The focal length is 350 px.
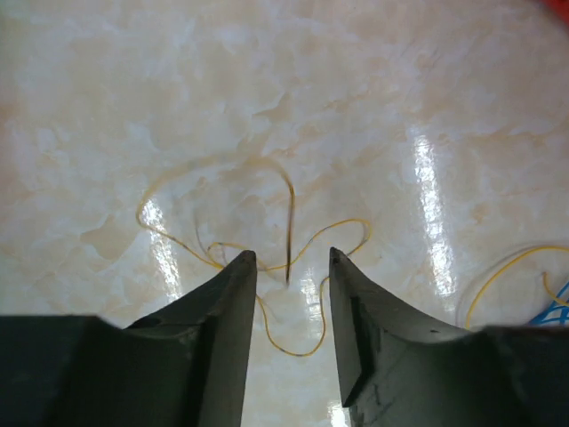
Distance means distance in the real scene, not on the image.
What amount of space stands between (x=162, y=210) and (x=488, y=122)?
9.00 inches

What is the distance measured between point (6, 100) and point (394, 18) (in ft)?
0.862

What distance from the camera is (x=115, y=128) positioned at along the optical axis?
234 mm

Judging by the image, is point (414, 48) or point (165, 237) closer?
point (414, 48)

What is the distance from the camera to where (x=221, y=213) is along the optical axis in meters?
0.242

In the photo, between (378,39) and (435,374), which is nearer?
(435,374)

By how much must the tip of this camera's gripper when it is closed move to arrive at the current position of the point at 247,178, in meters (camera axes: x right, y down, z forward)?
(-0.029, -0.043, 0.088)

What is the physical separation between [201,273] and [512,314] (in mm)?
227

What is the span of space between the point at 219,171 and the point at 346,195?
0.088 metres

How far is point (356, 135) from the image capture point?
9.11 inches

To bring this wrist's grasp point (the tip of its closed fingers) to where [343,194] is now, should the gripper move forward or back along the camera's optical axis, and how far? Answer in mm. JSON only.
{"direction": "forward", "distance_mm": 89}

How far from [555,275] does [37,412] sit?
30.1 centimetres

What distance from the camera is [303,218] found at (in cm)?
24.1

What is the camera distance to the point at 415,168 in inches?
9.21

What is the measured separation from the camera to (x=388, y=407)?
0.065 metres

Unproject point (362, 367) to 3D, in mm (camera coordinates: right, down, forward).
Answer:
(16, 33, 75)

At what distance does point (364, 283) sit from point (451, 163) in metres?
0.165

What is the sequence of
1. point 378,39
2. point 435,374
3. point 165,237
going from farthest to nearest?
point 165,237 → point 378,39 → point 435,374

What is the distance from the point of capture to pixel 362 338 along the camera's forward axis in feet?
0.246

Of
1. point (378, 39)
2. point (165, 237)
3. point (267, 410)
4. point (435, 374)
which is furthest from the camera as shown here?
point (267, 410)

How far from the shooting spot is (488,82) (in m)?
0.224

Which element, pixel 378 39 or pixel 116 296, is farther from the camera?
pixel 116 296

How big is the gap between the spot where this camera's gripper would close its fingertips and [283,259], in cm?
9.8

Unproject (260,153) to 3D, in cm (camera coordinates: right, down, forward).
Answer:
(-1.9, -4.1, 23.5)

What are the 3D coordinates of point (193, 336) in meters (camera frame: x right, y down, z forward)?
(-0.017, 0.022, 0.061)

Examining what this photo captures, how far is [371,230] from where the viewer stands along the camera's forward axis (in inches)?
9.50

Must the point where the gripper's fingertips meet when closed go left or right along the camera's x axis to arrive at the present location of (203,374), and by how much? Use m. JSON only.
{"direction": "left", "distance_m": 0.017}
